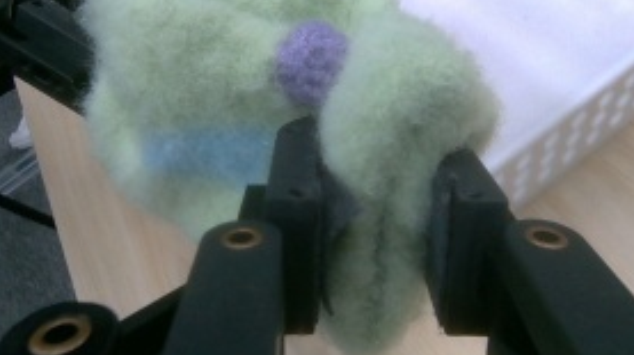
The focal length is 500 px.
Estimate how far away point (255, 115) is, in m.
0.087
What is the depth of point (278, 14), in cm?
8.7
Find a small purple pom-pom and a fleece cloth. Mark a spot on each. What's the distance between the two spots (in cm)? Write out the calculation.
Small purple pom-pom: at (312, 49), depth ≈ 8.1 cm
Fleece cloth: at (252, 33), depth ≈ 8.4 cm
Offset across the image ≈ 1.1 cm
Depth offset = 8.4 - 8.1 = 0.3 cm
Total distance = √(offset across the image² + depth offset²) = √(1.1² + 0.3²) = 1.1 cm
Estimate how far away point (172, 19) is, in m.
0.083
